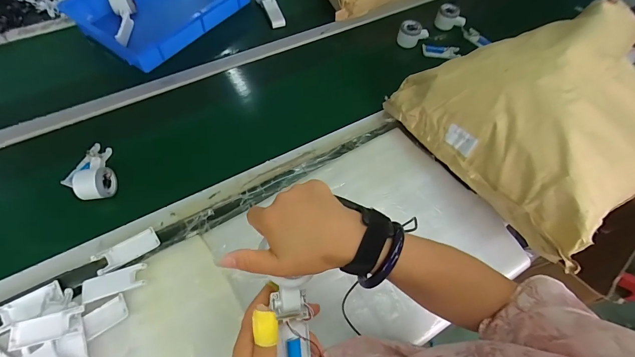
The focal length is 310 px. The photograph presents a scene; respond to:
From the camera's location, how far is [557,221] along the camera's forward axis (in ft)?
1.57

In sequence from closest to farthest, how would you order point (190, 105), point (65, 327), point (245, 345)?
point (245, 345)
point (65, 327)
point (190, 105)

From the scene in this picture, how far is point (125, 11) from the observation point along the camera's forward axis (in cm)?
83.1

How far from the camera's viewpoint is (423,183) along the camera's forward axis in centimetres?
65.8

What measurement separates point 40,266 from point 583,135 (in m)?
0.94

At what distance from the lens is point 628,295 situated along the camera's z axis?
1342mm

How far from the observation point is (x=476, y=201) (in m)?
0.63

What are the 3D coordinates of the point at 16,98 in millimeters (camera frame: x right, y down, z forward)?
(-715, -191, 746)

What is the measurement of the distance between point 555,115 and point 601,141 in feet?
0.32

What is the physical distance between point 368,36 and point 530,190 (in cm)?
65.8

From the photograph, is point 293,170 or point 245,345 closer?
point 245,345

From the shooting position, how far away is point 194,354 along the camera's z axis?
50.0 cm

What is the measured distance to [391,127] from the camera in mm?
742

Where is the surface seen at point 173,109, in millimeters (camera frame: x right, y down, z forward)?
(-369, -176, 802)

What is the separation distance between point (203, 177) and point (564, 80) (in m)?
0.80

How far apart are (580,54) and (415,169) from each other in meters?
0.34

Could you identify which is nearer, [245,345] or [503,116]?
[245,345]

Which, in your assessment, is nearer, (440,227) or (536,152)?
(536,152)

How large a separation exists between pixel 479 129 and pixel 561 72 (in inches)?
6.16

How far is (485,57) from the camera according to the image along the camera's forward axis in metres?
0.59

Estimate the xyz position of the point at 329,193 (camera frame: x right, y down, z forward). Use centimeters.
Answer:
(1.2, 1.5, 31.5)

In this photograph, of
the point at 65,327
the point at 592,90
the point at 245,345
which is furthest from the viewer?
the point at 592,90

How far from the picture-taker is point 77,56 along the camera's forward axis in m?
0.83
